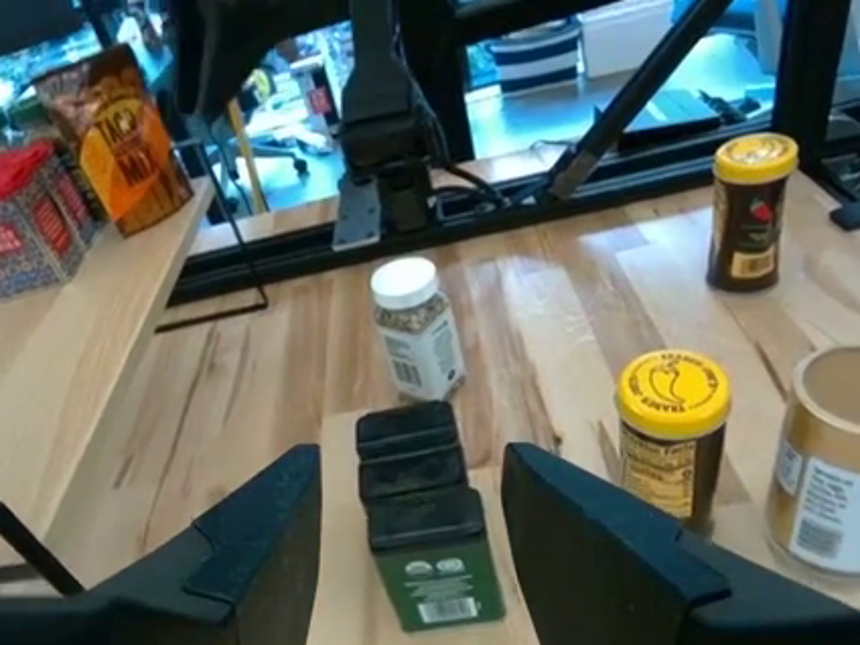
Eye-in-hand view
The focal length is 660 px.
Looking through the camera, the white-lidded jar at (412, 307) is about 441 millimetres away.
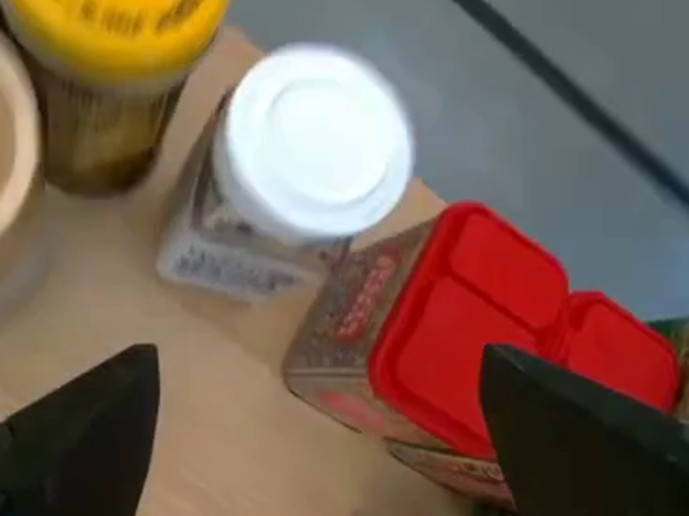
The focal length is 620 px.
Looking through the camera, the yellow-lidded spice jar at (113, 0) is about 126 millimetres away.
